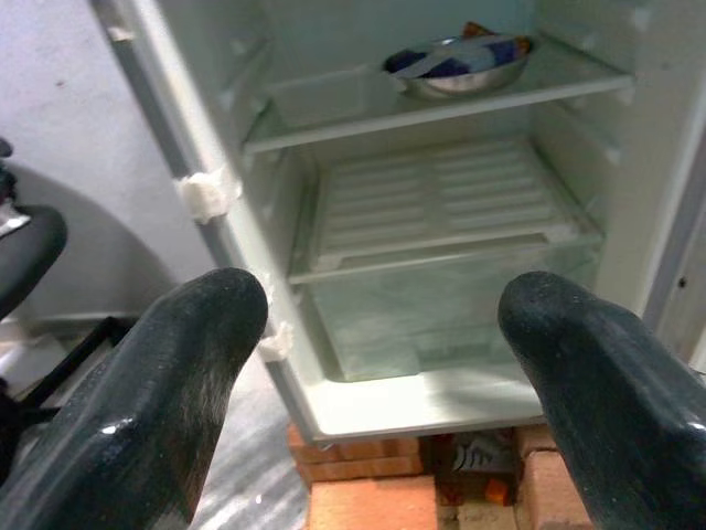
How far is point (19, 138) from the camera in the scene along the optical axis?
87.4 centimetres

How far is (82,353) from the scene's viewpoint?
42.37 inches

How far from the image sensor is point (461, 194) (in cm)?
59.3

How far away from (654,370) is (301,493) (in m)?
0.87

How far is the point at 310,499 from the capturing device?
2.460ft

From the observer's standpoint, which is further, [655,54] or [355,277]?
[355,277]

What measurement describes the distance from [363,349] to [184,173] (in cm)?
37.5

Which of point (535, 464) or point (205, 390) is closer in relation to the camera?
point (205, 390)

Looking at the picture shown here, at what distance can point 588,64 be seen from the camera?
0.46 meters

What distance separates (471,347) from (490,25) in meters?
0.44

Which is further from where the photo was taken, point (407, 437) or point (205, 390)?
point (407, 437)

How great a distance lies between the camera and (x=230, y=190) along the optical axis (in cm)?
41.8

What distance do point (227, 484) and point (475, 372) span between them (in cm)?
52.9

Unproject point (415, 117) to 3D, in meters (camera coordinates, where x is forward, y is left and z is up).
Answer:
(0.439, -0.056, 0.145)

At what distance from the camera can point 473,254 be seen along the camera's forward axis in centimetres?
53.0

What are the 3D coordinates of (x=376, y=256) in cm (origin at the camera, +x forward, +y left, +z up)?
(54.9, -2.3, 1.1)

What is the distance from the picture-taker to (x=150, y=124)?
0.35 meters

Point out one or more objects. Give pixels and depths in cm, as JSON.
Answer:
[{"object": "black chair", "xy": [29, 250], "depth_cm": 80.1}]
